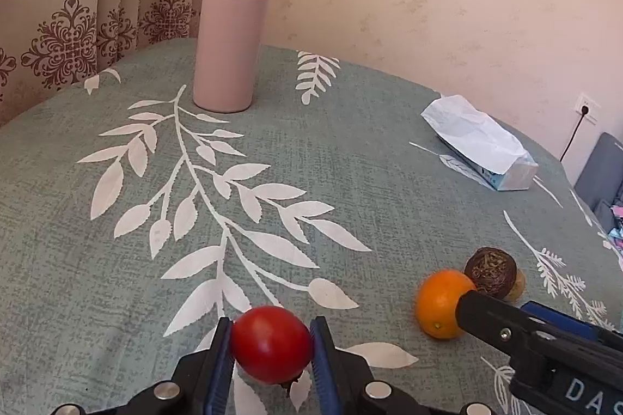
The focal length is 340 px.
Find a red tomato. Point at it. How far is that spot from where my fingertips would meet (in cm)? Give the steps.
Where the fingertips would meet: at (270, 329), depth: about 13.1 cm
Red tomato: at (272, 343), depth: about 10.5 cm
Ahead = object depth - fingertip depth = 10.5 - 13.1 = -2.6 cm
Right of the fingertips: about 0.0 cm
Down from the fingertips: about -0.2 cm
Total distance = sqrt(ahead^2 + right^2 + down^2) = sqrt((-2.6)^2 + 0.0^2 + (-0.2)^2) = 2.6 cm
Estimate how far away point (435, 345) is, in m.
0.167
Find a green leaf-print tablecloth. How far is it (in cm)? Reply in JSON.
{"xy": [31, 263], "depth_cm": 14.7}
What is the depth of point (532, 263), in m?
0.241
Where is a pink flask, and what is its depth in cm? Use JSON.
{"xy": [232, 37], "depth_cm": 27.3}
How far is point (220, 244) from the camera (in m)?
0.191
